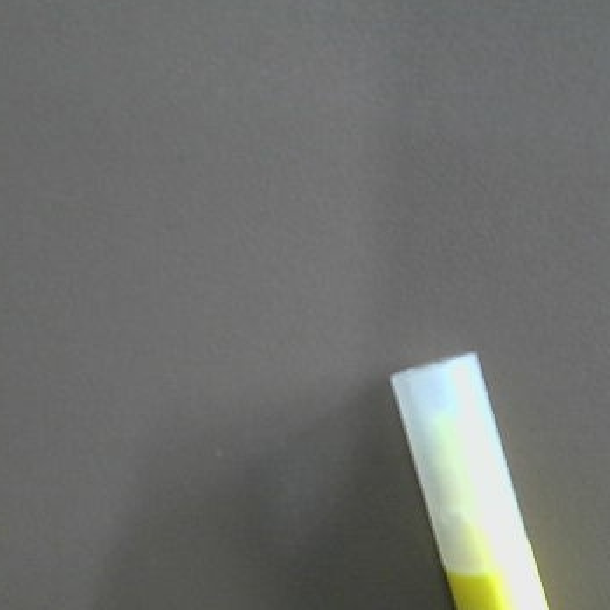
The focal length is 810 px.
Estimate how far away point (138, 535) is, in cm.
14.8
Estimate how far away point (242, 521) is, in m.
0.148
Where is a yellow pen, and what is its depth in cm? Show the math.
Position in the image: (483, 546)
Opposite edges: (454, 593), (536, 570)
Size in pixels = √((536 - 454)² + (593 - 570)²) = 85 px
Physical size ≈ 1.5 cm
Depth = focal length × physical size / size in pixels = 810 × 1.5 / 85 = 14.3 cm
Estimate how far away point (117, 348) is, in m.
0.147
